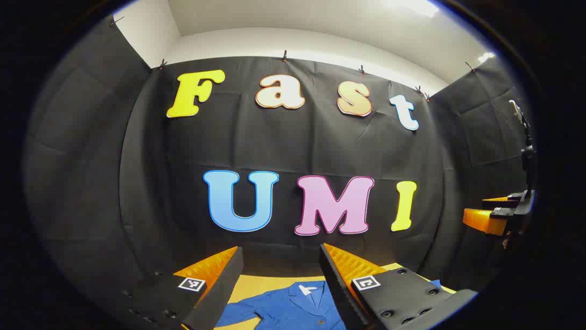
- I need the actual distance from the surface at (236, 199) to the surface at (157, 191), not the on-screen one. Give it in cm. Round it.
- about 44 centimetres
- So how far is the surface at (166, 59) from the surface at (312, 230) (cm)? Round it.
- about 150 centimetres
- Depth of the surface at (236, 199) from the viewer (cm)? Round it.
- about 72 centimetres
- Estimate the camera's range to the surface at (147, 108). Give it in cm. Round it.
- about 65 centimetres
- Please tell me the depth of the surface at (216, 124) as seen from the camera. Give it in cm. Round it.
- about 73 centimetres
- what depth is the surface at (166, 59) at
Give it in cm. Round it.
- about 72 centimetres
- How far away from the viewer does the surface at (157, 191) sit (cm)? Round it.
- about 67 centimetres
